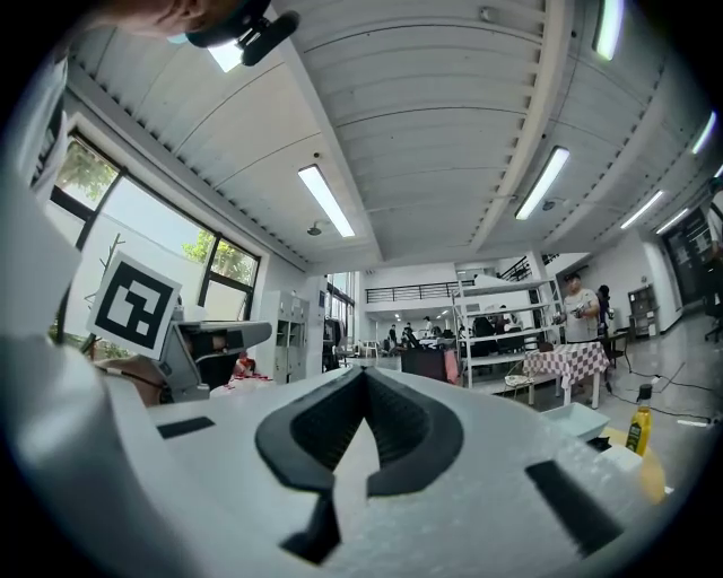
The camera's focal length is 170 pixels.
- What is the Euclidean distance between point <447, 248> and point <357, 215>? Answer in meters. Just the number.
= 2.1
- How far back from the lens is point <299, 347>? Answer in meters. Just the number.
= 2.9
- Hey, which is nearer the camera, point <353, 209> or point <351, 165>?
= point <351, 165>
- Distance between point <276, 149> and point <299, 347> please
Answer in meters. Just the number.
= 3.0
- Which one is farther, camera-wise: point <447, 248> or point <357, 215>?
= point <447, 248>
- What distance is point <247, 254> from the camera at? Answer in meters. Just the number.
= 2.9
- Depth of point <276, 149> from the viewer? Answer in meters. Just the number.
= 1.4
